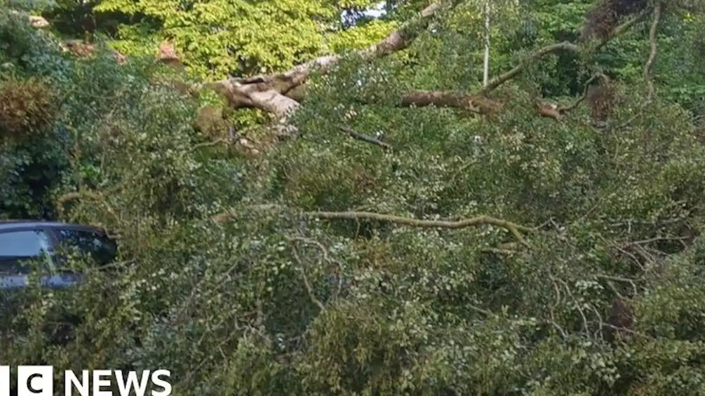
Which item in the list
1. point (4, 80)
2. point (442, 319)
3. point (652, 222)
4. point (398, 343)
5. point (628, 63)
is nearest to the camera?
point (398, 343)

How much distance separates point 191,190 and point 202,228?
733 mm

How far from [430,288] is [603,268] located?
1.30 meters

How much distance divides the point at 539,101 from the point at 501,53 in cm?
441

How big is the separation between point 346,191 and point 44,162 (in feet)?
15.6

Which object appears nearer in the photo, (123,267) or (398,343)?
(398,343)

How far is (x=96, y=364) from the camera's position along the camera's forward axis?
16.8ft

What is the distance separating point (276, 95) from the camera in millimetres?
12255

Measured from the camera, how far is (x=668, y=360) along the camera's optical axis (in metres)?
4.39

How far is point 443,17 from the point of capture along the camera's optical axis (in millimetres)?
9646

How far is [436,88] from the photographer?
9455 millimetres

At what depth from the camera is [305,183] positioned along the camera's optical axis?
20.4 feet

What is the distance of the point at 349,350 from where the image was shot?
13.6ft

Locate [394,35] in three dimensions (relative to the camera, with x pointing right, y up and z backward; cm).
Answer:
(52, 201, -1084)

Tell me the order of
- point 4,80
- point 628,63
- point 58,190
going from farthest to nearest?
point 628,63, point 4,80, point 58,190

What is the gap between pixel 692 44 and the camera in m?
8.45

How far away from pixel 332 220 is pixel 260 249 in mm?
1195

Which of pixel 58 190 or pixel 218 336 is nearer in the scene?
pixel 218 336

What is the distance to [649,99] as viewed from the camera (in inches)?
299

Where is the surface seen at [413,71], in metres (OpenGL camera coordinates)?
(0.68, 1.41, -9.75)

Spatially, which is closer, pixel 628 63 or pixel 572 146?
pixel 572 146

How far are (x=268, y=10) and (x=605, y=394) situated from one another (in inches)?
568

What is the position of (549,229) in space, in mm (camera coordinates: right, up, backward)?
(1308, -209, -5845)
